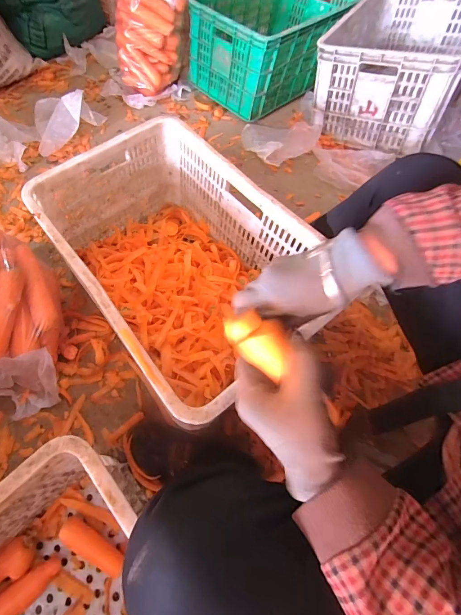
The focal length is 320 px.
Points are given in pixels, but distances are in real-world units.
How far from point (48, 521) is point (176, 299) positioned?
44.1 cm

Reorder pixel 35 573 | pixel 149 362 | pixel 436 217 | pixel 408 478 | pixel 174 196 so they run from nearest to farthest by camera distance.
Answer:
pixel 436 217, pixel 408 478, pixel 149 362, pixel 35 573, pixel 174 196

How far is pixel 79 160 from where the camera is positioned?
55.2cm

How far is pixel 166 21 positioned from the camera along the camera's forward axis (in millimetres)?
878

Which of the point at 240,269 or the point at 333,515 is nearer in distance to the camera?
the point at 333,515

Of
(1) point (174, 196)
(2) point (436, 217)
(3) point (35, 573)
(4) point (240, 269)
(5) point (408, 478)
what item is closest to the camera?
(2) point (436, 217)

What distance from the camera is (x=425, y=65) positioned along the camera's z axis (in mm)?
769

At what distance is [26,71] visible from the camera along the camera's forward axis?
0.983m

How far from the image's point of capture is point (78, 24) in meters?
1.029

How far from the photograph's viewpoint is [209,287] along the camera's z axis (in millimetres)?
700

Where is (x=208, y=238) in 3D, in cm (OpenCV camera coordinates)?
(-6.5, -18.3, 79.9)

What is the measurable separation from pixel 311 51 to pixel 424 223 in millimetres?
1017

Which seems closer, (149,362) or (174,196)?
(149,362)

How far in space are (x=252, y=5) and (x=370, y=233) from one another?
4.049ft

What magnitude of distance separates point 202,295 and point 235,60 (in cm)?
76.7

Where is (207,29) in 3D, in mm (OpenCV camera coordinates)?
(-75, -873, 904)

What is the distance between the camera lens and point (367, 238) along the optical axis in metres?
0.338

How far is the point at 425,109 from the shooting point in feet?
2.803

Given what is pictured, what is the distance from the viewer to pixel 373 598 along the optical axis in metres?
0.253

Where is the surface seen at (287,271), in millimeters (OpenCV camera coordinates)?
(52, -40, 337)

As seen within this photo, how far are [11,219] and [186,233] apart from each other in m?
0.486

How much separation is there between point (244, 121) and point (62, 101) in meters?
0.592

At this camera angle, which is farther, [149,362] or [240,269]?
[240,269]
